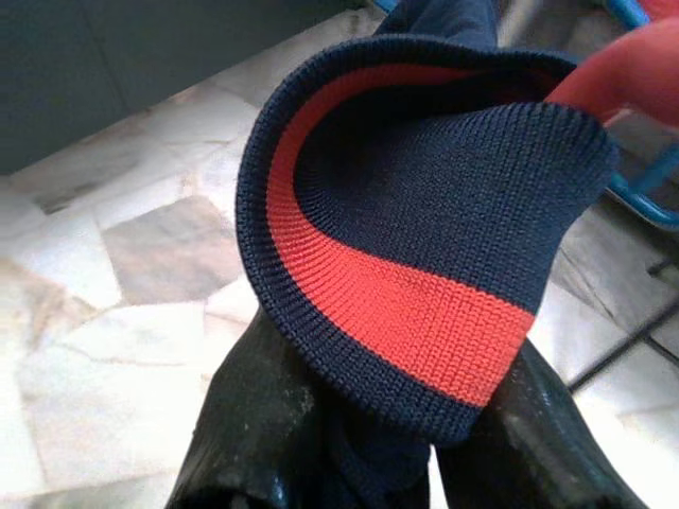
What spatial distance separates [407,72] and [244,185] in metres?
0.030

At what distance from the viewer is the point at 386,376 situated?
56 mm

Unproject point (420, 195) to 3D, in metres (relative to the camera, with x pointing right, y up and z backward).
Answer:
(0.012, 0.009, -0.064)

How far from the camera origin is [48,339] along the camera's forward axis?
72.6cm

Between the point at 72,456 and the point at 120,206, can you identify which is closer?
the point at 72,456

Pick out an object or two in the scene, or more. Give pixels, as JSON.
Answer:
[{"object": "red hanger", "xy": [631, 69]}]

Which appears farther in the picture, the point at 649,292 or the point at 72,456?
the point at 649,292

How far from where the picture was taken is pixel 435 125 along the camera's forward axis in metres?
0.067

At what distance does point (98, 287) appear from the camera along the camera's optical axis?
779 mm

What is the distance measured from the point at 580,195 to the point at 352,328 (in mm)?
37

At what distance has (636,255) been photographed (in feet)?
3.102

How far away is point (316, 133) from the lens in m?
0.067

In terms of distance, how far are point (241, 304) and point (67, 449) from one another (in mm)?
340

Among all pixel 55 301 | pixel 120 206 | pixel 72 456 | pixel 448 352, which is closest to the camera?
pixel 448 352

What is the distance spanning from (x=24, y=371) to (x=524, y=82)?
0.856m

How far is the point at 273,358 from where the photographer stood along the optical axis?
6.1cm

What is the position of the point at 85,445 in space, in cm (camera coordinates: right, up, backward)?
(-38.4, -29.0, -64.7)

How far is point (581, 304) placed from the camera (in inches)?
33.69
